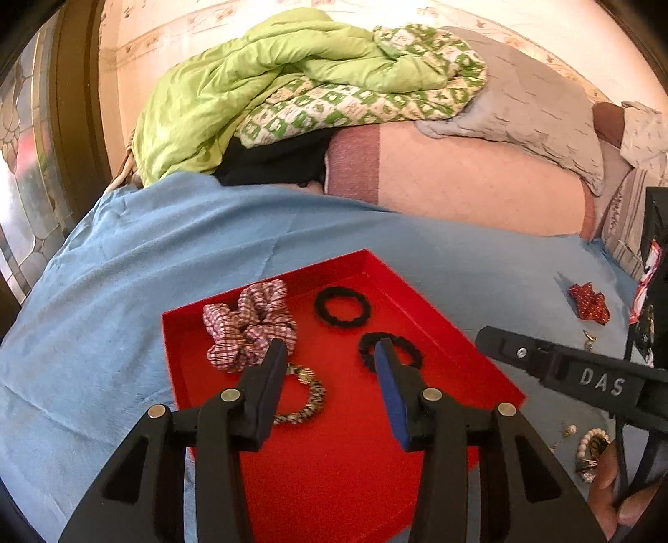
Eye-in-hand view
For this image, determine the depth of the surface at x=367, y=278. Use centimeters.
31.0 centimeters.

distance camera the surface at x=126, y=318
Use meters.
Close to 0.218 meters.

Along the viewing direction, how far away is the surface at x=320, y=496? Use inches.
5.2 inches or so.

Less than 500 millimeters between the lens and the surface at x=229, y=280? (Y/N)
Y.

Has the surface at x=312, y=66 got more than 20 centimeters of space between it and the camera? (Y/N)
Y.

